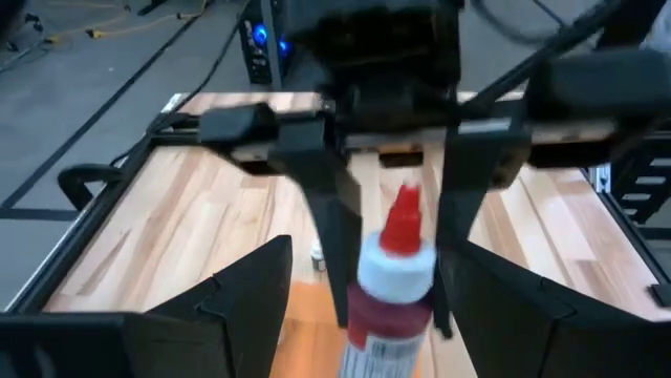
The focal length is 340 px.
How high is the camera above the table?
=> 365 millimeters
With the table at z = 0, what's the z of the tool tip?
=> 274 millimeters
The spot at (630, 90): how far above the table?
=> 308 millimeters
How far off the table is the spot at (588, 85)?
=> 308 millimeters
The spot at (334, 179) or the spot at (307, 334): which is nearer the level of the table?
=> The spot at (307, 334)
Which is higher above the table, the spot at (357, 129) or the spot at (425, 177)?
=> The spot at (357, 129)
